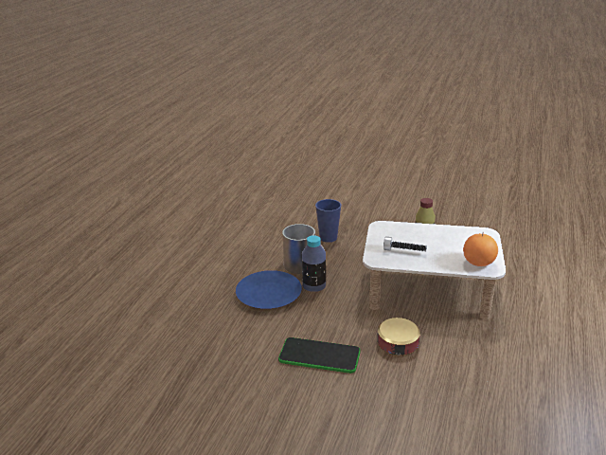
Q1. How distant is the can at 398,336 from the phone at 320,354 (meters)? Answer in JSON.
A1. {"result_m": 0.16}

Q2. How far into the scene is the bottle at 313,265, counting from the camera (meters)? Answer in JSON.
A2. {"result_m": 1.45}

Q3. Depth estimate for the can at 398,336, please. Report lengths in meters. Answer in JSON.
A3. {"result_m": 1.28}

Q4. Between the plate at 268,289 and the phone at 320,354, which is further from where the shot was taken? Answer in JSON.
A4. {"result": "plate"}

Q5. Which is more close to camera, the spot at 421,117 or the spot at 419,333? Answer in JSON.
A5. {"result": "spot at 419,333"}

Q6. Please determine whether the spot at 309,89 is closer to the camera than the spot at 22,47. Answer in JSON.
A6. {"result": true}

Q7. Give me the range from the camera to the spot at 512,283. Report lengths in meters. Answer in JSON.
A7. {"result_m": 1.49}

